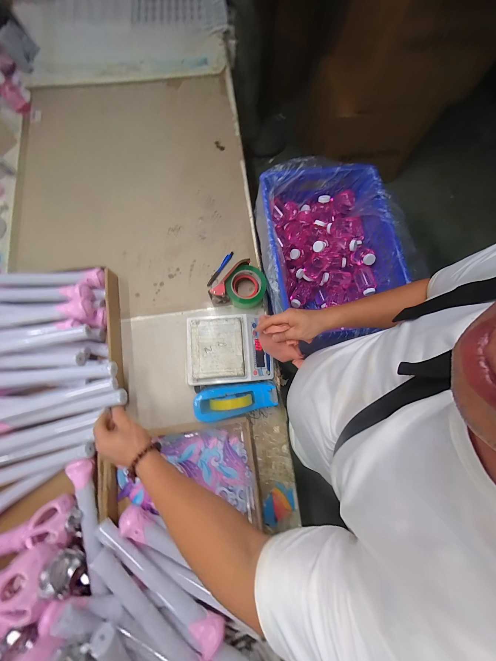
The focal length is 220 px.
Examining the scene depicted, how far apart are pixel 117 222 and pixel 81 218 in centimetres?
12.6

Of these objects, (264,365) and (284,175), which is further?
(284,175)

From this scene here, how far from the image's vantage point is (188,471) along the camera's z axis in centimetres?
53.4

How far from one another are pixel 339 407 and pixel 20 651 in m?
0.671

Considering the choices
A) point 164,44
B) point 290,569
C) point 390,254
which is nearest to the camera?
point 290,569

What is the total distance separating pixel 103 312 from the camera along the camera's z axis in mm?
587

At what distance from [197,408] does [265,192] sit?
606 millimetres

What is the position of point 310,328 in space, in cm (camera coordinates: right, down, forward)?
(12.0, -0.3, 42.3)

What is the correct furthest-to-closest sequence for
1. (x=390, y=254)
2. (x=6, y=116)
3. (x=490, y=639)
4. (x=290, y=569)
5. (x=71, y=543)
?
(x=6, y=116)
(x=390, y=254)
(x=71, y=543)
(x=290, y=569)
(x=490, y=639)

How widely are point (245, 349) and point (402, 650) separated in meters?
0.467

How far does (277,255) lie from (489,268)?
418 millimetres

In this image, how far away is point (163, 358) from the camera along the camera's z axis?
0.627 meters

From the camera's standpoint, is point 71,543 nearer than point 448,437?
No

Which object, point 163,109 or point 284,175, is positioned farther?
point 163,109

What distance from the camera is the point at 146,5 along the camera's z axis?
93.0 centimetres

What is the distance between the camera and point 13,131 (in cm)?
75.2

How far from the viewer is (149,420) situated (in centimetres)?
56.8

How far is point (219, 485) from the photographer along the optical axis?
1.730 feet

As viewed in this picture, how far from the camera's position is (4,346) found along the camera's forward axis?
494mm

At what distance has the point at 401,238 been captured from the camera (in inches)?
24.50

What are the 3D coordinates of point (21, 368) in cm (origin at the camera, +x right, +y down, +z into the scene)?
(-51.7, 8.6, 50.4)

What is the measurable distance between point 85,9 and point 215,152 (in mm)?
827

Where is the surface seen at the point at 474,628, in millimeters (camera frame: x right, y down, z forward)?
(111, 146, 108)
